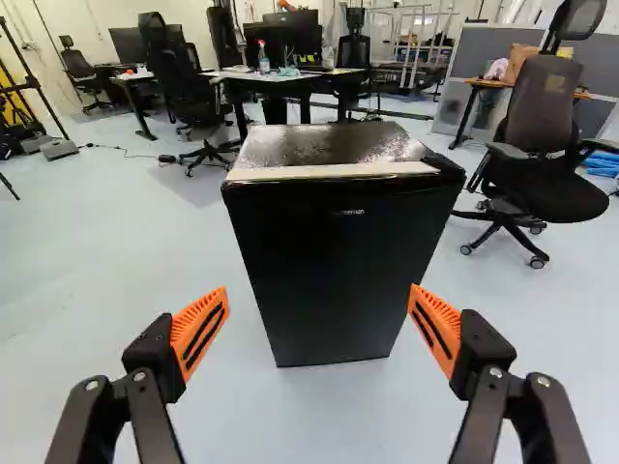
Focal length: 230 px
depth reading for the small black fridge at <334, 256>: 548 millimetres
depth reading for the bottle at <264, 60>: 2076 millimetres
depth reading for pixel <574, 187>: 1151 millimetres
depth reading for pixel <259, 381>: 895 millimetres
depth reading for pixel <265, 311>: 667 millimetres
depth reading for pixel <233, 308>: 1149 millimetres
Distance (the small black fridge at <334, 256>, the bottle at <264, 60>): 2339 millimetres
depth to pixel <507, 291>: 1208 millimetres
